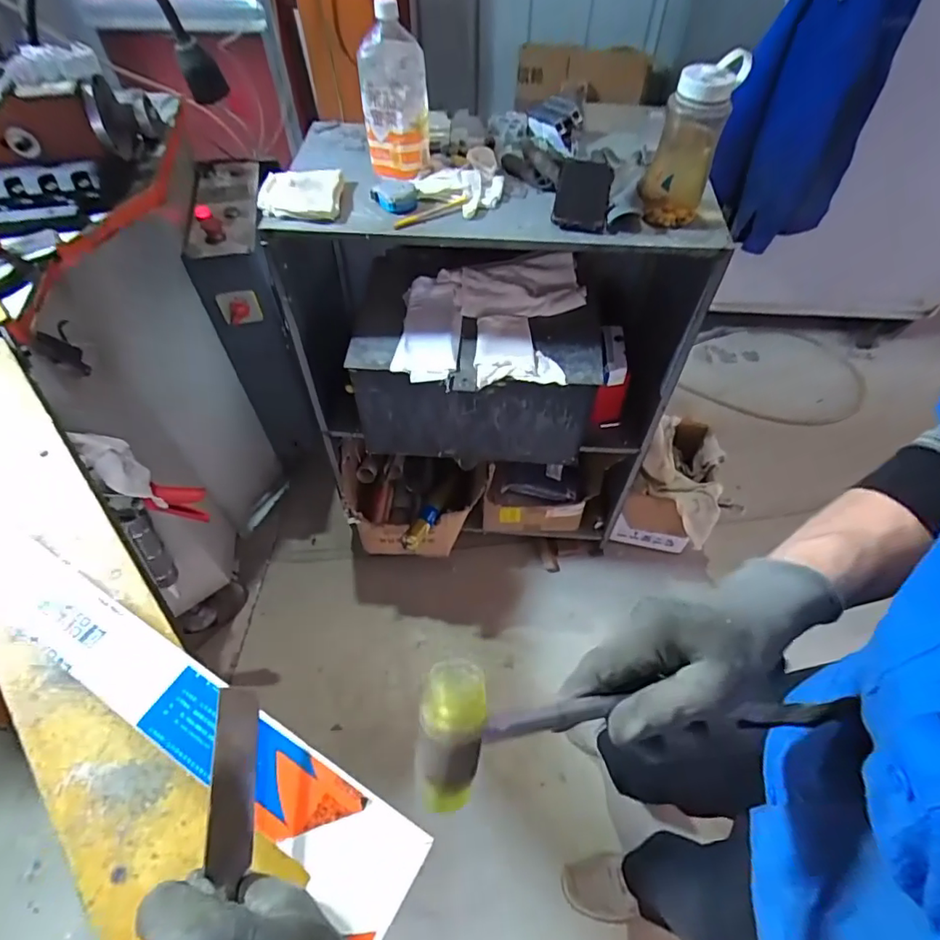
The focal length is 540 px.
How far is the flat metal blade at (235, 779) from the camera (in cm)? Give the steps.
Edges: (242, 688), (224, 892)
True size ≈ 11.6 cm
Size in pixels = √((242 - 224)² + (892 - 688)²) = 205 px
Distance = focal length · true size / size in pixels = 540 · 11.6 / 205 = 30.6 cm
